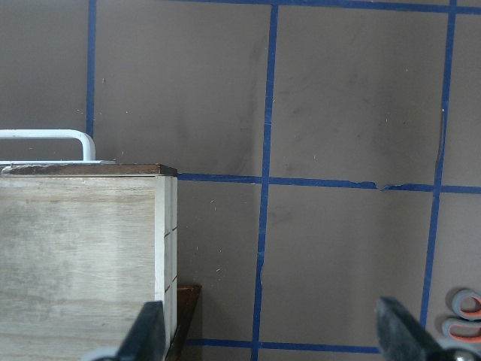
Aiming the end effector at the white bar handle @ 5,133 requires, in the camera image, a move up.
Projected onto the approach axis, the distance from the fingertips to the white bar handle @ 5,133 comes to twenty centimetres.
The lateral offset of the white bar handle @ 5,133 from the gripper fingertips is twenty-five centimetres to the left.
